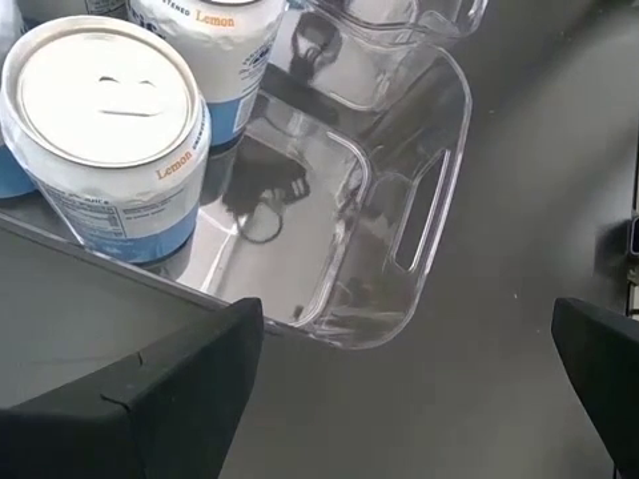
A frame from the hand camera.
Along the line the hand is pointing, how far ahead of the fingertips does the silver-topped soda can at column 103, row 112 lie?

Only counting the approach direction, the silver-topped soda can at column 103, row 112 is forward of the fingertip plane by 4.9 centimeters.

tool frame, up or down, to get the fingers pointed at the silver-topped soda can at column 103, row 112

In the tool frame, the vertical direction toward the silver-topped soda can at column 103, row 112 is up.

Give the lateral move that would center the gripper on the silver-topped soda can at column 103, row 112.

The TCP must translate sideways to align with the silver-topped soda can at column 103, row 112, by 9.9 centimeters to the left.

